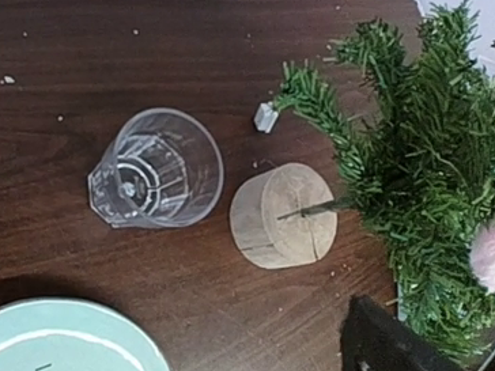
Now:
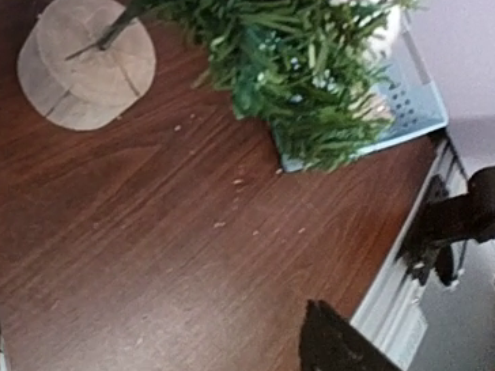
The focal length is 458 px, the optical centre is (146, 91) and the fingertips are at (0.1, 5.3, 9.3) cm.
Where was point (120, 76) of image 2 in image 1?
[309, 240]
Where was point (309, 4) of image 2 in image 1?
[472, 285]
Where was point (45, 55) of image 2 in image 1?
[264, 212]
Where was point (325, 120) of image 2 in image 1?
[451, 342]
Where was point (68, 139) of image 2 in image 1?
[256, 272]
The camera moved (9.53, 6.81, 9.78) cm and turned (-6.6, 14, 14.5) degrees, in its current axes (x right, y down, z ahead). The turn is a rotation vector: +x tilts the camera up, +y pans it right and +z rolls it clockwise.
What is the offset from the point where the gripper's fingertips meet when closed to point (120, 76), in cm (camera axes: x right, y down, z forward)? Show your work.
Same point in image 1: (309, 240)
Lens distortion: too large to triangulate
Depth ≈ 32.5 cm
Right of the camera = (x - centre x) · depth / focal length = (120 - 146) · 32.5 / 458 = -1.8 cm
Down from the camera = (y - centre y) · depth / focal length = (76 - 91) · 32.5 / 458 = -1.1 cm
Offset = (right, down, depth) - fingertips = (-1.8, -1.1, 32.5) - (0.1, 5.3, 9.3) = (-1.9, -6.4, 23.2) cm
Is that point where the fingertips would close? no
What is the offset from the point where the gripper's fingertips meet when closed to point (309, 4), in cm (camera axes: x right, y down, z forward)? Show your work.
Same point in image 1: (472, 285)
Lens distortion: too large to triangulate
Depth ≈ 14.4 cm
Right of the camera ≈ 5.4 cm
Down from the camera ≈ -2.9 cm
Offset = (right, down, depth) - fingertips = (5.4, -2.9, 14.4) - (0.1, 5.3, 9.3) = (5.3, -8.2, 5.1) cm
Is that point where the fingertips would close? no
